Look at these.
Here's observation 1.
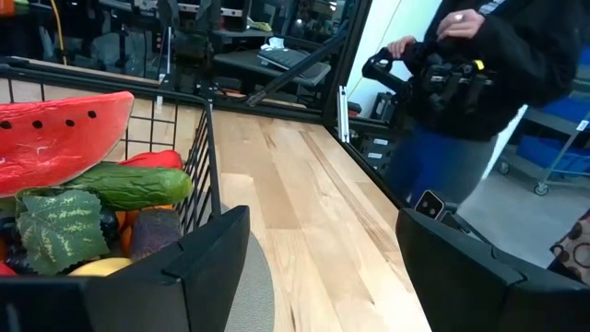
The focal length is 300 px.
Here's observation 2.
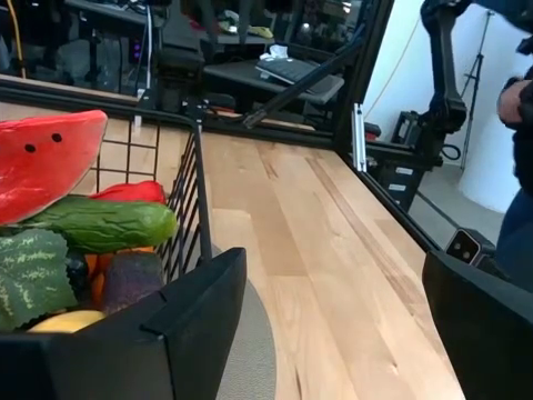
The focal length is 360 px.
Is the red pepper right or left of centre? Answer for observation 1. Left.
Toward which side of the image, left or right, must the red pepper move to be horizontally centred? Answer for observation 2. Right.
